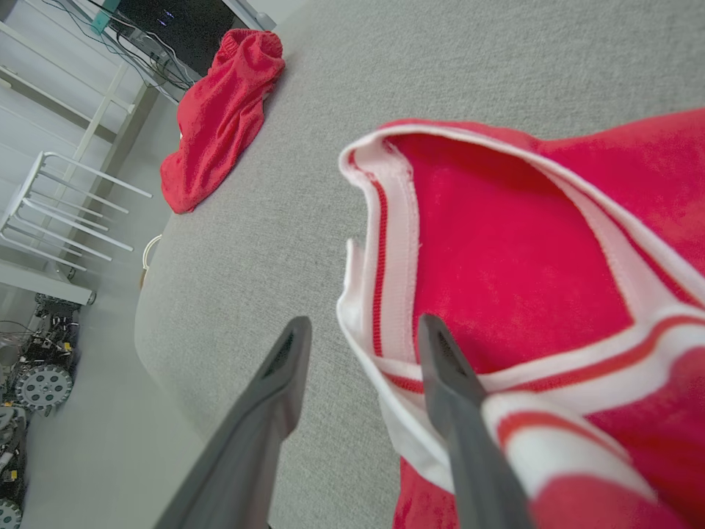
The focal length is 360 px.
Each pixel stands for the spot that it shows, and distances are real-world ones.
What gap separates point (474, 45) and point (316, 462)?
275mm

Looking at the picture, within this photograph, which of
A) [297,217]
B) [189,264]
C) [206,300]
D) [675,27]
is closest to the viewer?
[675,27]

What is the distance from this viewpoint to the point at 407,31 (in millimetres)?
247

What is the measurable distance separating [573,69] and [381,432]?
0.676 ft

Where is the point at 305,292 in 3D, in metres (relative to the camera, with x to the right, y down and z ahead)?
(-0.032, 0.018, 0.239)

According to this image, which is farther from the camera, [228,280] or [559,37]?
[228,280]

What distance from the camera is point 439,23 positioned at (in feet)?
0.80

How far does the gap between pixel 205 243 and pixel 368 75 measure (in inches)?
8.96

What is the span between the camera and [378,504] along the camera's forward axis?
157 mm

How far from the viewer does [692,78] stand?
0.468ft

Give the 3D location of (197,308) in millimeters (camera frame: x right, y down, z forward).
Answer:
(-140, 39, 326)

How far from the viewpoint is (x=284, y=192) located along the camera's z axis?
0.31 meters

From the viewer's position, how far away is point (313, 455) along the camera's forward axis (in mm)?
189

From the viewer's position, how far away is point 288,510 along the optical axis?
0.19 metres

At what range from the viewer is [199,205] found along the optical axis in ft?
1.40

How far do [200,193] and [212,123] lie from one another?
0.08 m

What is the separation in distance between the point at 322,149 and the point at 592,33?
0.617ft

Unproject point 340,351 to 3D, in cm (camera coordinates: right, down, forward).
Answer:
(-0.7, 4.8, 19.9)

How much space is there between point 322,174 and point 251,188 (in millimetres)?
104

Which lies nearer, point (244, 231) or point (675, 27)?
point (675, 27)

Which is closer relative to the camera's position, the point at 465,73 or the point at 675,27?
the point at 675,27

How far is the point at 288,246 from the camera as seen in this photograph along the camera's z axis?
0.888 feet

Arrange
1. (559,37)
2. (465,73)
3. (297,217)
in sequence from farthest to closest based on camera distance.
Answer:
(297,217)
(465,73)
(559,37)
